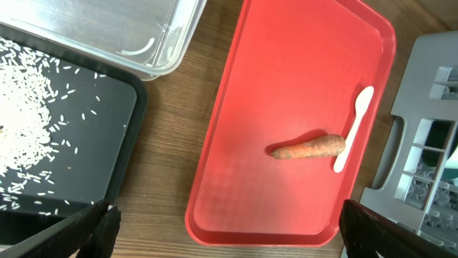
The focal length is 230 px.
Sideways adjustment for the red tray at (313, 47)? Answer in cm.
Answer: Right by 12.8 centimetres.
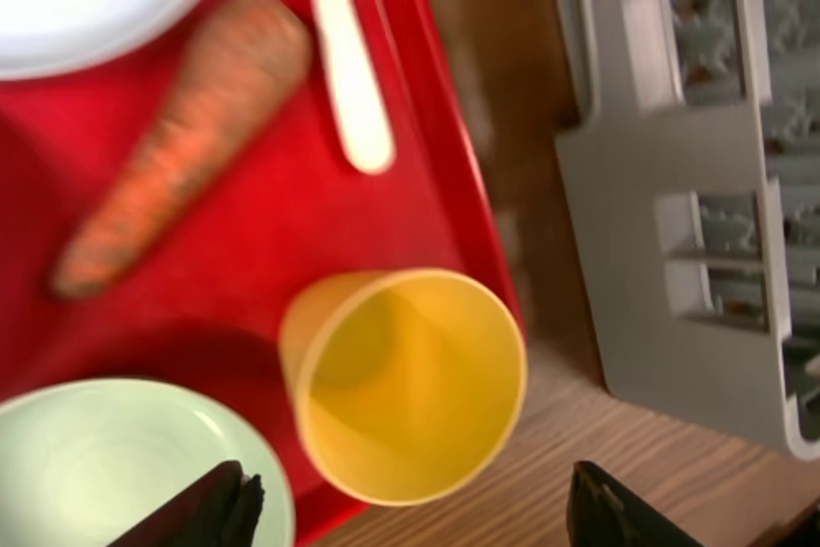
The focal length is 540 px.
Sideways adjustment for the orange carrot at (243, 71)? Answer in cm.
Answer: Left by 5.6 centimetres.
